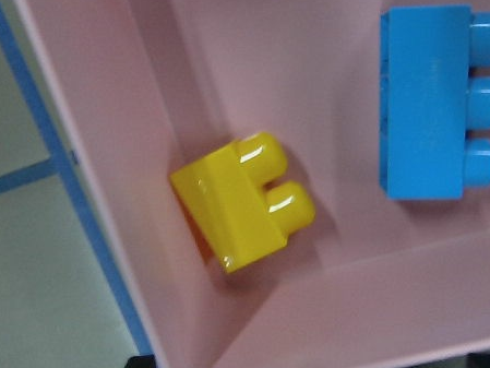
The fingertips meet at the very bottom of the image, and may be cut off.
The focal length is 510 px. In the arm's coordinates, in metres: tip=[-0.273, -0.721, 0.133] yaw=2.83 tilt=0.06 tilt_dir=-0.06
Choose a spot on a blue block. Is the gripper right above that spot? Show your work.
Blue block: pixel (432, 103)
Going straight down, the gripper lands at: (312, 244)
Offset right in the picture ≈ 0.059 m
Offset up in the picture ≈ 0.080 m
Picture right, in the arm's axes = (cos(yaw), sin(yaw)) = (cos(2.83), sin(2.83)) = (-0.952, 0.307)
Picture up, in the arm's axes = (-sin(yaw), cos(yaw)) = (-0.307, -0.952)
Move = offset right × picture right + offset up × picture up = 0.059 × (-0.952, 0.307) + 0.080 × (-0.307, -0.952) = (-0.081, -0.058) m
Goal = tip + move = (-0.273, -0.721) + (-0.081, -0.058) = (-0.354, -0.779) m
Length of the move = √((-0.081)² + (-0.058)²) = 0.100 m
Lined up (within 0.02 m)? 0.100 ≥ 0.02, so no
